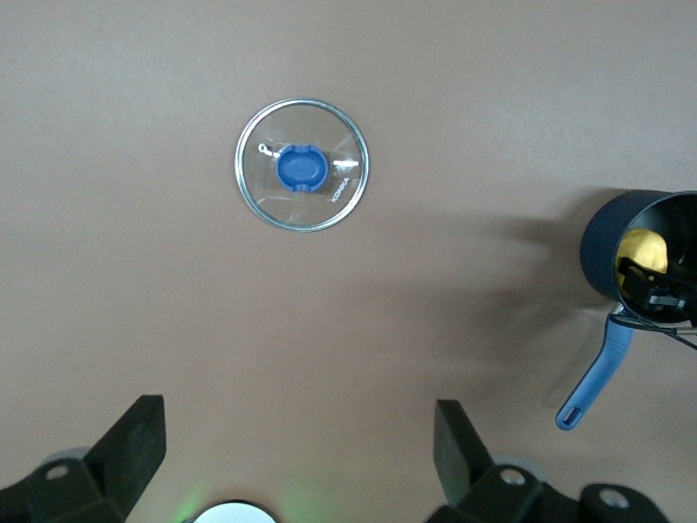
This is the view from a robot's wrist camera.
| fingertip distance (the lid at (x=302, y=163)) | 420 mm |
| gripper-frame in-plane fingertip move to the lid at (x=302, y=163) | left by 22 mm, up by 134 mm |
